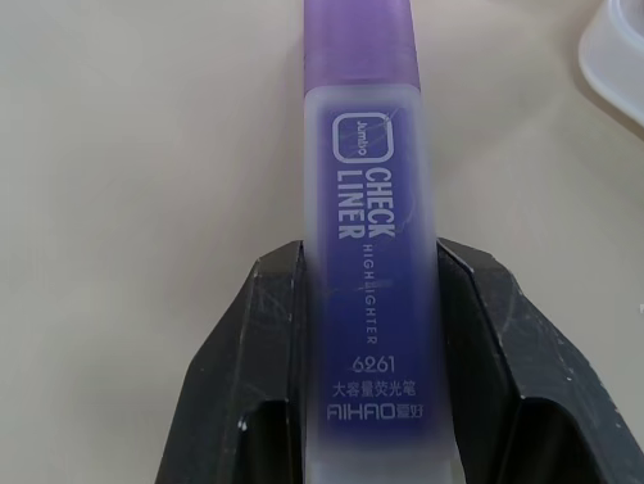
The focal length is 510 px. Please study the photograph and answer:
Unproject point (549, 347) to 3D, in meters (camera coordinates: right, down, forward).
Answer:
(0.029, 0.013, 0.063)

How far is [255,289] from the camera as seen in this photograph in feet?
0.249

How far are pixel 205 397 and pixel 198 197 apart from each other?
64 mm

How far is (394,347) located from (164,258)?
0.057m

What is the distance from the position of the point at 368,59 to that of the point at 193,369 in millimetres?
67

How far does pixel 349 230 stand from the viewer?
0.085 metres

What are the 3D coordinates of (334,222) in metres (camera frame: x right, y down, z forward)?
(0.002, -0.003, 0.086)

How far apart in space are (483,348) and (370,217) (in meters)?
0.029

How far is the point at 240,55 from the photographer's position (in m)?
0.131

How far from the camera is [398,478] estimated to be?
7.6cm

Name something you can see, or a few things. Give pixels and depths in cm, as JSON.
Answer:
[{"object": "purple highlighter", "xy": [368, 199], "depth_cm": 8.7}]

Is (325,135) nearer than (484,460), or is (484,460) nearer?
(484,460)

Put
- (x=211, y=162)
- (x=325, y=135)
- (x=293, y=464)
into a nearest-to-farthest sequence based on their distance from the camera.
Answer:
(x=293, y=464) < (x=325, y=135) < (x=211, y=162)

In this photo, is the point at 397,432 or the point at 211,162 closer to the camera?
the point at 397,432

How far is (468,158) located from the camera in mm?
116

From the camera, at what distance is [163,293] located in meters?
0.108

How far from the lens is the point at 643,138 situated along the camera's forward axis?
4.53 inches

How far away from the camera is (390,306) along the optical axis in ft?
0.262
